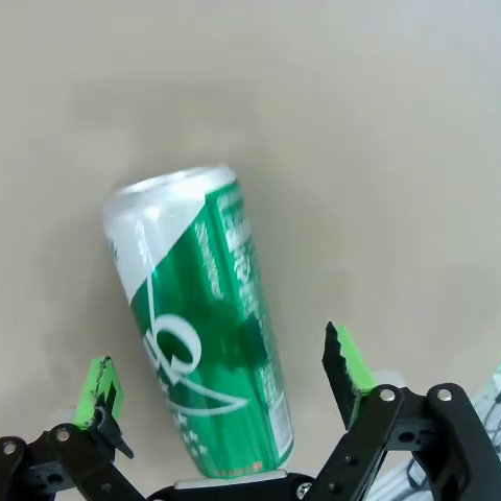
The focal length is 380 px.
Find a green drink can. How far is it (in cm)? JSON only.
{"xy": [177, 230], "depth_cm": 11.6}
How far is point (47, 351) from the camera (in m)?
0.17
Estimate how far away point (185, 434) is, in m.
0.15
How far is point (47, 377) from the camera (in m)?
0.17
